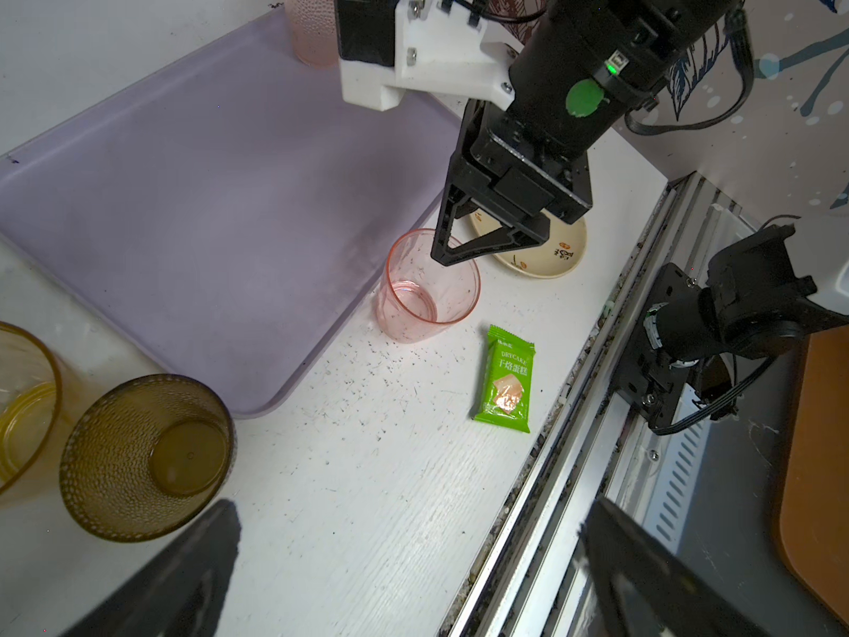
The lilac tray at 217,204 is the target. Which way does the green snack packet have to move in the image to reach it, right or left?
Left
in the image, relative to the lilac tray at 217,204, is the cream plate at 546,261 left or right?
Right
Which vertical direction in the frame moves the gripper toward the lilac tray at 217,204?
Up
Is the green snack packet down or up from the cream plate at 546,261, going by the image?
Down
